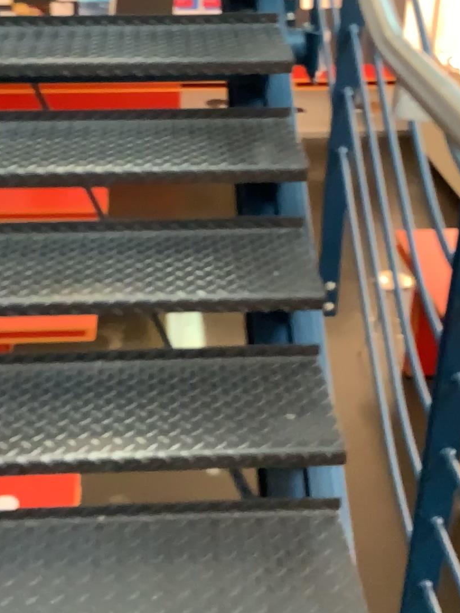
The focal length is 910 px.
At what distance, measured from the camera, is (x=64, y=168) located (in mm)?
2080

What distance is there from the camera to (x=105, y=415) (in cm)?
182

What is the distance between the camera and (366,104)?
165cm

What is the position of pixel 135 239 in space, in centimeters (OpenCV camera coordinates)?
(-22, -16, 208)

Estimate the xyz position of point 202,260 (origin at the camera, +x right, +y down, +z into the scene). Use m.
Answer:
(-0.06, -0.10, 2.03)

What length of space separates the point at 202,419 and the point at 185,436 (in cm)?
6

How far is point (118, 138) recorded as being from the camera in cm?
214

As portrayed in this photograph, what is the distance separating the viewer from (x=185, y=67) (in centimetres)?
224

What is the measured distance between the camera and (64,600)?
1625mm

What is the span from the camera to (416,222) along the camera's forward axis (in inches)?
55.5

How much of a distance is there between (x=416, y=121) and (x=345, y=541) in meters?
0.82

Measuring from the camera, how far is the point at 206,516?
71.7 inches

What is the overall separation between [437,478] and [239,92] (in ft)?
4.08

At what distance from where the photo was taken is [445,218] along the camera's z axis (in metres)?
1.24

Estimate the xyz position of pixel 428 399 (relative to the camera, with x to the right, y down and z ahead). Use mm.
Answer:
(289, 134, 1338)

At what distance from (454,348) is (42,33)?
1572 millimetres
